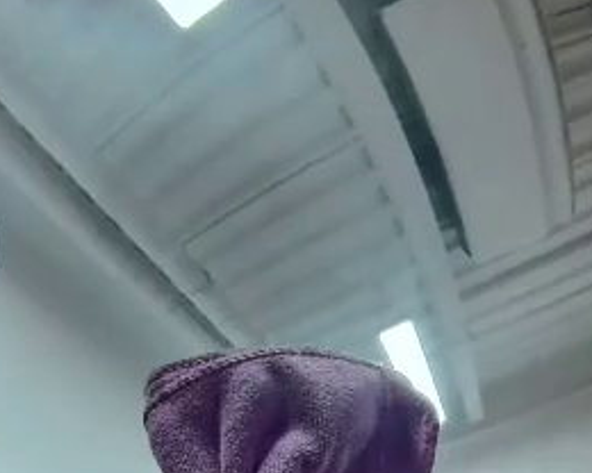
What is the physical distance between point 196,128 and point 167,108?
225mm

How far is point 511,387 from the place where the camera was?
135.43 inches

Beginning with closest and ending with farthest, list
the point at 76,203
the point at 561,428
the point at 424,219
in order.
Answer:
the point at 76,203
the point at 424,219
the point at 561,428

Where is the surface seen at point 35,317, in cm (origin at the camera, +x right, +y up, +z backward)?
(-171.5, -44.4, -184.9)

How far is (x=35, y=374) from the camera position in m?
1.61

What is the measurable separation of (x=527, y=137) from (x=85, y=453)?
127.95 inches

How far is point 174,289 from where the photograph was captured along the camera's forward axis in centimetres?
201.7

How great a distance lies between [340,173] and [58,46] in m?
1.98

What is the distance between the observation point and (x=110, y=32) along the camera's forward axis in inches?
74.35

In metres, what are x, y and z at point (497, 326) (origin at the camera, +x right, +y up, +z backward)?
(1.986, -0.770, -3.116)

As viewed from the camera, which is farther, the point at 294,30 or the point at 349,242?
the point at 349,242

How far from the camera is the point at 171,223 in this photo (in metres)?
2.44

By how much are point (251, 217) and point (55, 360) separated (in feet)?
5.47

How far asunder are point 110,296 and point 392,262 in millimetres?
2271

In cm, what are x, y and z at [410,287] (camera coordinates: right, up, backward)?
(95.9, -39.4, -283.3)

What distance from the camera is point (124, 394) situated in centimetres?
211.1

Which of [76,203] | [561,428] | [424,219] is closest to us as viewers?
[76,203]

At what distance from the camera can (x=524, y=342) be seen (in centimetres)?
323.9

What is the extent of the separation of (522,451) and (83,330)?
4311 mm

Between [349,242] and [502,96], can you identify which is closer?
[502,96]

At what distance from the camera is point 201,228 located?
97.79 inches

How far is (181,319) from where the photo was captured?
2029mm

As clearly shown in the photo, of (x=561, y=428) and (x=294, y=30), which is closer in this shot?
(x=294, y=30)
